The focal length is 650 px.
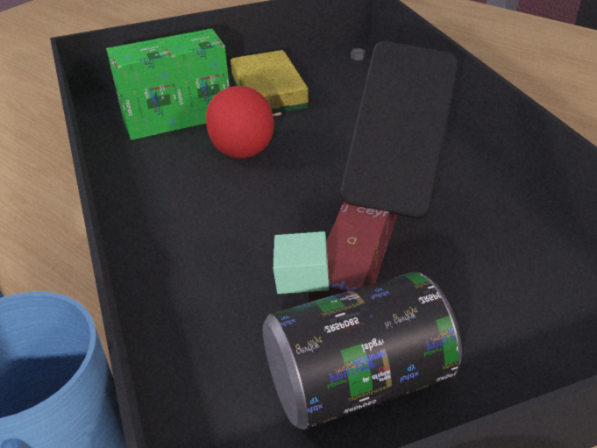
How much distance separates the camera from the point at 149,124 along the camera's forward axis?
0.69 meters

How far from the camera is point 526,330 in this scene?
1.553 feet

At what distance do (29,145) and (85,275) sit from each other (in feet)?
0.76

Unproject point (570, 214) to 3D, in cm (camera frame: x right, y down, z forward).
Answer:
(23.8, -0.8, 56.9)

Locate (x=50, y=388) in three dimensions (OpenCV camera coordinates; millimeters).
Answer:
(-168, 112, 438)

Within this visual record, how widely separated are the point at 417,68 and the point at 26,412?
15.73 inches

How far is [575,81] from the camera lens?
2.510ft

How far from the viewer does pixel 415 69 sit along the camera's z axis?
0.55 meters

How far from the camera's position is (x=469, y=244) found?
548mm

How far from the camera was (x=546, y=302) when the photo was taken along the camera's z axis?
49.5cm

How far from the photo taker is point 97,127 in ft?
2.34

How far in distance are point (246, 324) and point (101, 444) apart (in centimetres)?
14.6

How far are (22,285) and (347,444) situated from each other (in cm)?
29.9

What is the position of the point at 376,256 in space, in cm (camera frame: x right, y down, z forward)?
(5.9, 2.5, 49.5)

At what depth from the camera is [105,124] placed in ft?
2.36

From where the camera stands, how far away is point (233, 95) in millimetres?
616

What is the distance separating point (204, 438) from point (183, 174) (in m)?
0.30
